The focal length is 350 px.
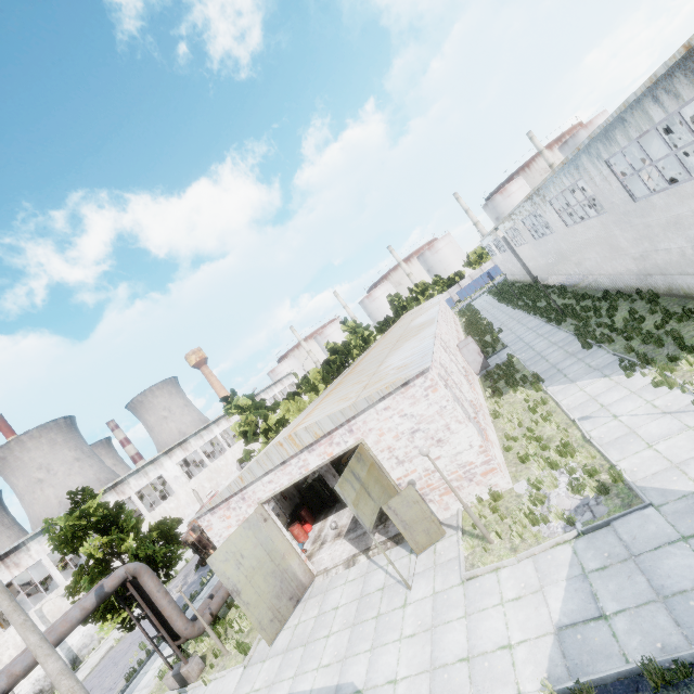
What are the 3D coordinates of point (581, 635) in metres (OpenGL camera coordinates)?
(4.50, -5.54, -6.65)

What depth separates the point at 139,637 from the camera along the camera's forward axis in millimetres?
22484

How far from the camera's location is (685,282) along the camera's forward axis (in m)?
14.5

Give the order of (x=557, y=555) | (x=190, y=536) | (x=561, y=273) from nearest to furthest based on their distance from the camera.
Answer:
(x=557, y=555) < (x=190, y=536) < (x=561, y=273)

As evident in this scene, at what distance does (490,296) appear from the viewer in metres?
54.0

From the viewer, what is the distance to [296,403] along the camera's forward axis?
34469 mm

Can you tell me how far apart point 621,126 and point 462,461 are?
1272 cm

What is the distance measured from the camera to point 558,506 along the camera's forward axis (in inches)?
374

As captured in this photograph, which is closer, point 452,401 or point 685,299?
point 452,401

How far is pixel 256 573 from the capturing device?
1330cm

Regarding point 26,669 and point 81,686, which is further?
point 26,669

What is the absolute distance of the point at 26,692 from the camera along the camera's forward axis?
22703mm

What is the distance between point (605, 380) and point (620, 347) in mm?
2593

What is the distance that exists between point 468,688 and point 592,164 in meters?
18.5

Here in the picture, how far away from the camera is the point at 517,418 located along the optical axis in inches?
586

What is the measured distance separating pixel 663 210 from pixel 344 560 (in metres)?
18.3

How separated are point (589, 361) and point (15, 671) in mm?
23640

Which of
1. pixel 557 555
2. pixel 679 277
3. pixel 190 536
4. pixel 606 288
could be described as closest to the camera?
pixel 557 555

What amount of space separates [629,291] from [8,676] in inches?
1206

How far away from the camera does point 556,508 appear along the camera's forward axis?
366 inches

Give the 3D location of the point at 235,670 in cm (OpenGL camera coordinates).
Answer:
(-403, -1173, -1257)

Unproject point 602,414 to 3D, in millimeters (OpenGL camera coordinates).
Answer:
(8826, -2342, -11992)
